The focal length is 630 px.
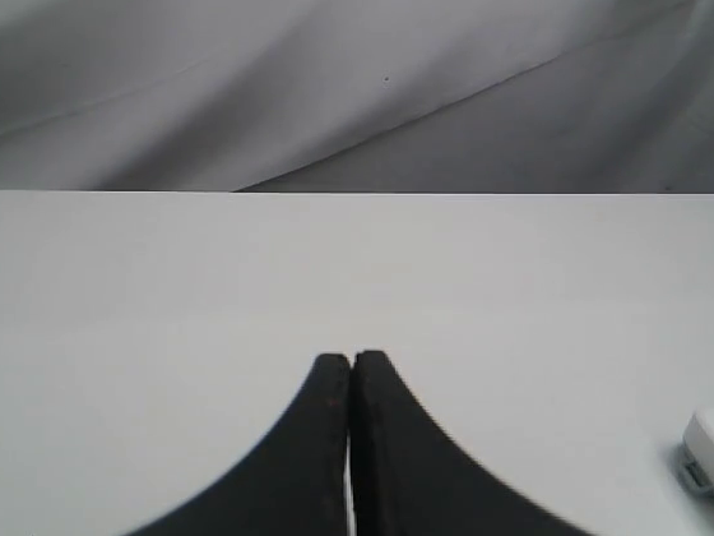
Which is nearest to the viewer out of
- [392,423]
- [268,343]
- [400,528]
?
[400,528]

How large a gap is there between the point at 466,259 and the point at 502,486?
1.674ft

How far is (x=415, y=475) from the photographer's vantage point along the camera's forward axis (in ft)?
0.248

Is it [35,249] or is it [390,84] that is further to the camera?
[390,84]

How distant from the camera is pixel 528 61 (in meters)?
0.916

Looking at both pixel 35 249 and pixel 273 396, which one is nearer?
pixel 273 396

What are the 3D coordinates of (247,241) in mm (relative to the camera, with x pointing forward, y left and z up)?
(595, 104, 25)

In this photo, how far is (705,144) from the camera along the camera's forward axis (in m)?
1.036

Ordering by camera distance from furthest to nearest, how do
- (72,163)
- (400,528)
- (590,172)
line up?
(590,172), (72,163), (400,528)

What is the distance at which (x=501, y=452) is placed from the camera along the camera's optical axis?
0.378 meters

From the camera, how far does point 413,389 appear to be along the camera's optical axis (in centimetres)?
42.3

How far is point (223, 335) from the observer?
1.538ft

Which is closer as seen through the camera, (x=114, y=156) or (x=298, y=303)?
(x=298, y=303)

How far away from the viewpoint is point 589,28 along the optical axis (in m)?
0.907

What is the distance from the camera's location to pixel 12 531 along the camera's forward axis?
32.2 centimetres

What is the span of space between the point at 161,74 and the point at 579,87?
60.9 cm

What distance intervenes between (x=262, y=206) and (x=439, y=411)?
1.105ft

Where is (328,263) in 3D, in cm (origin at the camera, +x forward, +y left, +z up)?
(56.5, 2.6, 0.4)

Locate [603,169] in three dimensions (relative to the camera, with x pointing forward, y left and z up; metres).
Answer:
(1.032, -0.402, 0.161)

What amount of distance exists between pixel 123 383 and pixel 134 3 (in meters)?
0.568

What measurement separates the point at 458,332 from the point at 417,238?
0.152 m

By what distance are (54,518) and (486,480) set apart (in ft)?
1.066

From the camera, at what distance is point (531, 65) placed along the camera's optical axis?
921mm
